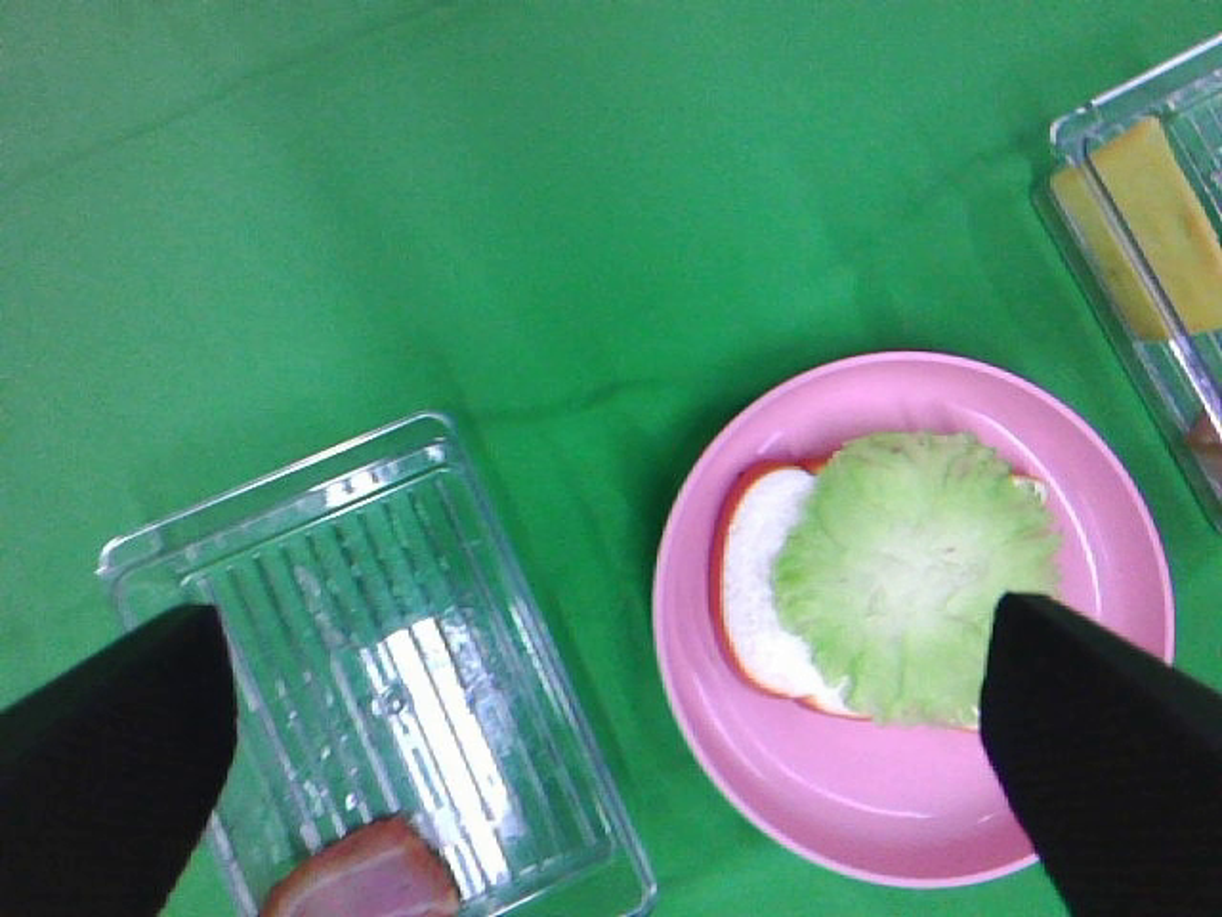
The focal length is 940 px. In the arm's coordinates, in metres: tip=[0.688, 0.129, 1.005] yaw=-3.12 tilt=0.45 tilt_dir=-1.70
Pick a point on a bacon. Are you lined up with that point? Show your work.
Bacon: pixel (379, 870)
Spot straight below the gripper: (543, 548)
Offset right in the image ≈ -0.061 m
Offset up in the image ≈ -0.123 m
Image right, in the arm's axes = (cos(yaw), sin(yaw)) = (cos(-3.12), sin(-3.12)) = (-1.000, -0.022)
Image up, in the arm's axes = (-sin(yaw), cos(yaw)) = (0.022, -1.000)
Move = offset right · image right + offset up · image up = -0.061 · (-1.000, -0.022) + (-0.123) · (0.022, -1.000) = (0.058, 0.124) m
New position = tip + move = (0.688, 0.129) + (0.058, 0.124) = (0.746, 0.253) m
Length of the move = √(0.058² + 0.124²) = 0.137 m
Lined up (within 0.02 m)? 0.137 ≥ 0.02, so no
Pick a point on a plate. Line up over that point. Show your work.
Plate: pixel (881, 803)
Spot straight below the gripper: (543, 548)
Offset right in the image ≈ 0.138 m
Offset up in the image ≈ -0.100 m
Image right, in the arm's axes = (cos(yaw), sin(yaw)) = (cos(-3.12), sin(-3.12)) = (-1.000, -0.022)
Image up, in the arm's axes = (-sin(yaw), cos(yaw)) = (0.022, -1.000)
Move = offset right · image right + offset up · image up = 0.138 · (-1.000, -0.022) + (-0.100) · (0.022, -1.000) = (-0.140, 0.097) m
New position = tip + move = (0.688, 0.129) + (-0.140, 0.097) = (0.548, 0.226) m
Length of the move = √((-0.140)² + 0.097²) = 0.170 m
Lined up before moving (within 0.02 m)? 0.170 ≥ 0.02, so no
